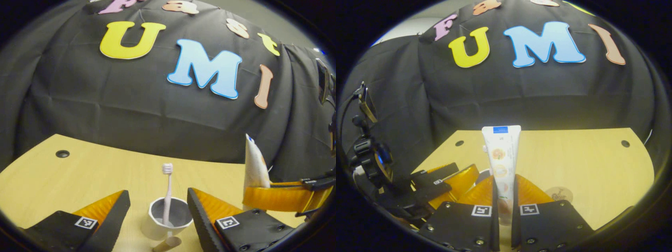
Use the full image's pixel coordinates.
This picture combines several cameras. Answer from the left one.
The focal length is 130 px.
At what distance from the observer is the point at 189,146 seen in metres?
0.654

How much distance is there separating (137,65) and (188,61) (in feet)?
0.790

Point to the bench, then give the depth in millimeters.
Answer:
[68,182], 246 millimeters

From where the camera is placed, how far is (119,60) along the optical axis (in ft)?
1.595

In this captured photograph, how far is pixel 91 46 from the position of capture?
1.419ft

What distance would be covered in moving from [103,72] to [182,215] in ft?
2.178

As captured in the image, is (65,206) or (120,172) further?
(120,172)

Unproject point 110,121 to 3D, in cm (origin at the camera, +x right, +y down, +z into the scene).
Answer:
(-27.1, -2.4, 55.9)

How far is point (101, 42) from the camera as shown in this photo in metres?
0.441

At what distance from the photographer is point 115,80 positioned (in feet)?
1.680

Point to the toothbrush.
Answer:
(167, 206)

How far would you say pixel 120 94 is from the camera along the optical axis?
0.535 m

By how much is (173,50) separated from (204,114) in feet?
1.277

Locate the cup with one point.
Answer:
(166, 222)

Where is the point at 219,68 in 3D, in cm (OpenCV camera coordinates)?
(27.1, -34.2, 55.8)

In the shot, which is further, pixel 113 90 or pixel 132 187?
pixel 113 90

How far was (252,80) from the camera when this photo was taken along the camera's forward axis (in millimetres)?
581

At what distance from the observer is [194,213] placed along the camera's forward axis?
9.2cm

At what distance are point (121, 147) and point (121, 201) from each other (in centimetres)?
53.0
